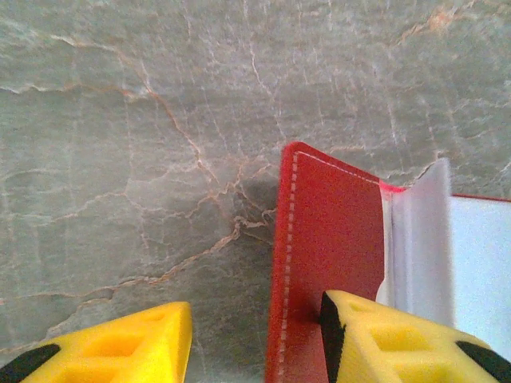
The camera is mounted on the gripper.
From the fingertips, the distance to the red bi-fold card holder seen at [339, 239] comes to four centimetres.
